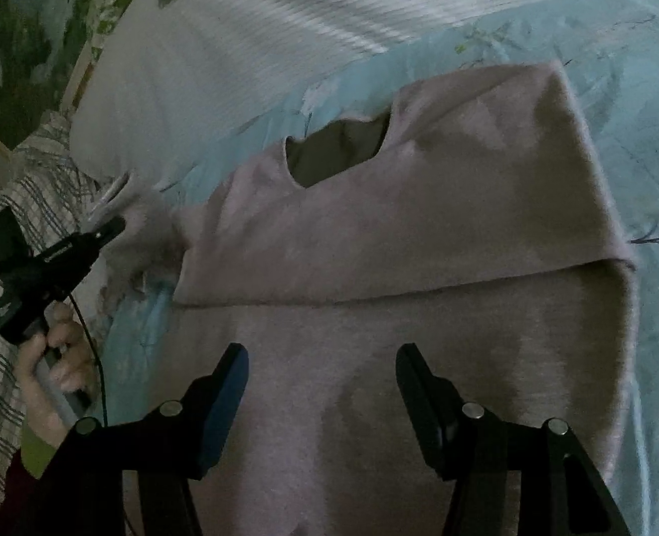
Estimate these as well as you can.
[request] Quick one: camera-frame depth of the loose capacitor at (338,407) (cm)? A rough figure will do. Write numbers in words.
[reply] no loose capacitor in view
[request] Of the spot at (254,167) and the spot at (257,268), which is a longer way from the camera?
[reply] the spot at (254,167)
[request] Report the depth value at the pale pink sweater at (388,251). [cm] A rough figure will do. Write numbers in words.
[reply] twenty-two centimetres
